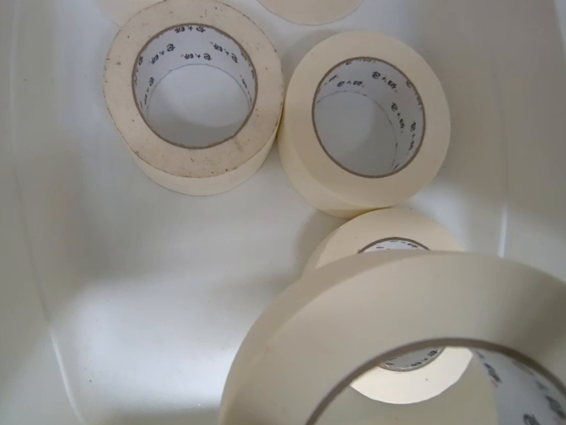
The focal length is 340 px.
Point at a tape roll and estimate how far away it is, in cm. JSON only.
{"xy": [185, 32], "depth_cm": 23.0}
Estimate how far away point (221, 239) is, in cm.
24.9
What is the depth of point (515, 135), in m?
0.221
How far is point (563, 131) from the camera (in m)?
0.194
